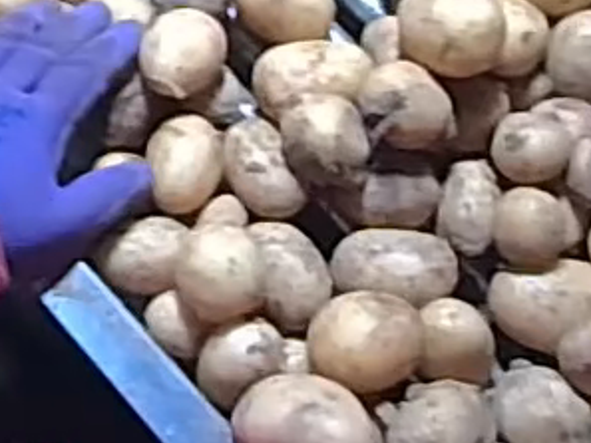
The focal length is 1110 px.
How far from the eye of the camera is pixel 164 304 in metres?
0.513

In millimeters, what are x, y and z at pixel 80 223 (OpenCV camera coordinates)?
(-94, 1, 483)

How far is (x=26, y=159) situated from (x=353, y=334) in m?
0.161

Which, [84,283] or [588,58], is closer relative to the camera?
[84,283]

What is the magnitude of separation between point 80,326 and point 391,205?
0.513ft

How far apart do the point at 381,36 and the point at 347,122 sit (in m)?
0.071

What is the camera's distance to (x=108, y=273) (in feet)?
1.678

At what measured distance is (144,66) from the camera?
1.722 feet

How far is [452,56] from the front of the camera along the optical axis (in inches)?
20.28

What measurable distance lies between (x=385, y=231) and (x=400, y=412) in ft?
0.282

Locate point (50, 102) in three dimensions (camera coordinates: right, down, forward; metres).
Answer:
(-0.109, -0.053, 0.488)

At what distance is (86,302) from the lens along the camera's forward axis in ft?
1.617

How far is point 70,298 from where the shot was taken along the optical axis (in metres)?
0.493

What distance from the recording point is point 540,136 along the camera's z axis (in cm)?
52.1

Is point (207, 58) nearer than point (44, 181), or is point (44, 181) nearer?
point (44, 181)

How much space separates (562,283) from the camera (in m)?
0.528

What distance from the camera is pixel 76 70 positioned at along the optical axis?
1.641ft

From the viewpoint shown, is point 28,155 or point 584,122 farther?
point 584,122

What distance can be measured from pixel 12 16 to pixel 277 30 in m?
0.130

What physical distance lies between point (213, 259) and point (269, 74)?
10.7cm

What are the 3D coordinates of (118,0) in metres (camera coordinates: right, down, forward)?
(-0.090, -0.112, 0.555)
